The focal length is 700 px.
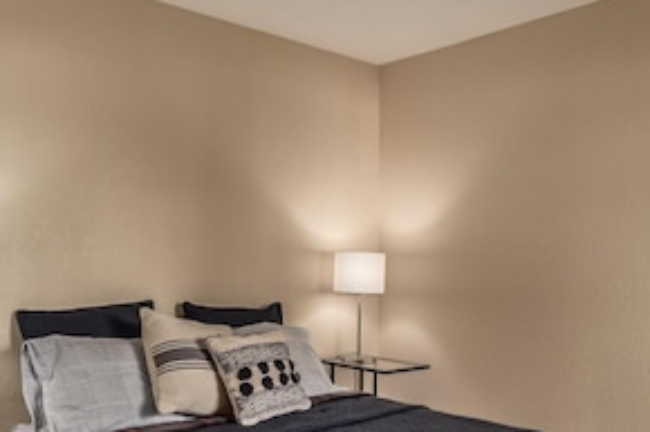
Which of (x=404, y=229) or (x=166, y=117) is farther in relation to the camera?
(x=404, y=229)

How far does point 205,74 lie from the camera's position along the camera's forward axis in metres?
3.62

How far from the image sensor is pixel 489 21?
3.68 meters

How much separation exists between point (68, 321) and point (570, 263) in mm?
2339

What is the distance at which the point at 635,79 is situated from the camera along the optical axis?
3210mm

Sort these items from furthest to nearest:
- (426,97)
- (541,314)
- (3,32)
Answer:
(426,97), (541,314), (3,32)

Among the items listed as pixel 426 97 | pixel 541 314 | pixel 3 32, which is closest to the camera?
pixel 3 32

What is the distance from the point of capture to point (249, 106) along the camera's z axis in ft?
12.4

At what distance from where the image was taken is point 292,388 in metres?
2.79

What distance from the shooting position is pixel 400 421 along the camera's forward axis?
262cm

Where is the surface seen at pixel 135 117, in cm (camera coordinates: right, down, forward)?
(-89, -46, 334)

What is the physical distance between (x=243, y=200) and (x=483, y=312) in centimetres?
144

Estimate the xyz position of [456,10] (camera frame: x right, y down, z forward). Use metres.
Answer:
(0.66, -1.03, 3.53)

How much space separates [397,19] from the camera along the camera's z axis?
3669mm

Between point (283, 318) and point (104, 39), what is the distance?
1.68 m

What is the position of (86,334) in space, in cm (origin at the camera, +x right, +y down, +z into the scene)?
(-98, 49, 289)

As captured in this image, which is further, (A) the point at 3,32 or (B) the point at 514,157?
(B) the point at 514,157

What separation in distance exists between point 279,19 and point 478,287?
5.87ft

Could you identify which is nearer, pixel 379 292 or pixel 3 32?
pixel 3 32

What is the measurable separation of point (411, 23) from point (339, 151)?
2.88 feet

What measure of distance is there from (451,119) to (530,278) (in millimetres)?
1052

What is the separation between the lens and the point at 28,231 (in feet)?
9.76

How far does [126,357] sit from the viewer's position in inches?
108
